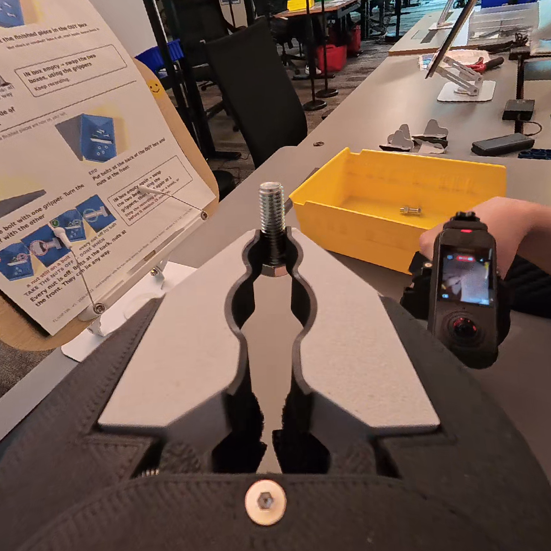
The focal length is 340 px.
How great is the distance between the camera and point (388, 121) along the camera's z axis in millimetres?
1108

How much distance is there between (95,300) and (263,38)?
3.889 ft

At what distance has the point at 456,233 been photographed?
28.4 cm

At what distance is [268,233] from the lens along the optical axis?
0.133 meters

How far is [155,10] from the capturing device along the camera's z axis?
1.676 metres

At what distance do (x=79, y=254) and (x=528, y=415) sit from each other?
1.659 ft

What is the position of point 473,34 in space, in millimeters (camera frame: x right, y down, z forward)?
(988, -1212, 1679)

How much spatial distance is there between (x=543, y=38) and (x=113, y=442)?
220.1 centimetres

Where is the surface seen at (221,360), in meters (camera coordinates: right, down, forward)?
(-0.012, 0.019, 0.078)

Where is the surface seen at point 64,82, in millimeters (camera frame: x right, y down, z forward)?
(-231, -211, 369)

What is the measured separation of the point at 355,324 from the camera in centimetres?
8.7

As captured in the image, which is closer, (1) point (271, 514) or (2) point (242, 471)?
(1) point (271, 514)

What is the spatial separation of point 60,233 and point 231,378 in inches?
14.22

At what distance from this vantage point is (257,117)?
110.7cm

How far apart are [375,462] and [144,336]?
57 mm

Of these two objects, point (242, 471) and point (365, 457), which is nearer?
point (365, 457)

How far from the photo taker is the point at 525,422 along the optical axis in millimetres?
360

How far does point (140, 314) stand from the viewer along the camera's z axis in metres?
0.091

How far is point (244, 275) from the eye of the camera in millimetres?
105

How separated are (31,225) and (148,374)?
35.2 cm
